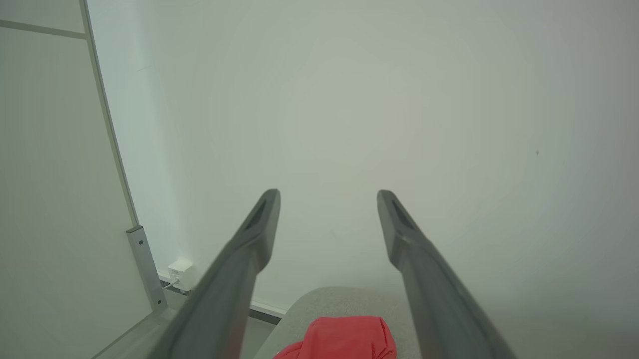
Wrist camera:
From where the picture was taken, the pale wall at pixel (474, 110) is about 17.2 inches away.
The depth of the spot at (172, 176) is 30.9 inches.
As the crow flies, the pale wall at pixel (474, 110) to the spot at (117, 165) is 36.1 inches.
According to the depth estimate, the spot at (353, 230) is 23.2 inches from the camera.
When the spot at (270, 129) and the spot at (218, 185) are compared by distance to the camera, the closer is the spot at (270, 129).
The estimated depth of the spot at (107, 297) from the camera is 26.3 inches.
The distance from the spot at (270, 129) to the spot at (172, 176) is 16.4 inches.
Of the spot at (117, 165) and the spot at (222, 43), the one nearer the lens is the spot at (222, 43).
